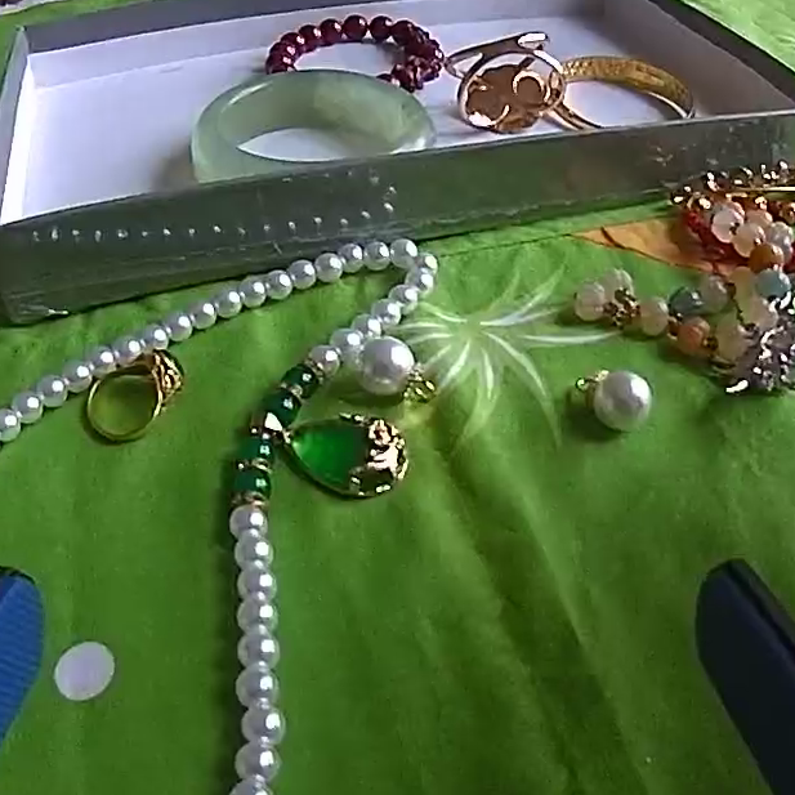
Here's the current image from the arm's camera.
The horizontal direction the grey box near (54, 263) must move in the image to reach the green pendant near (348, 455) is right.
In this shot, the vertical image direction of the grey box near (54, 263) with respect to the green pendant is up.
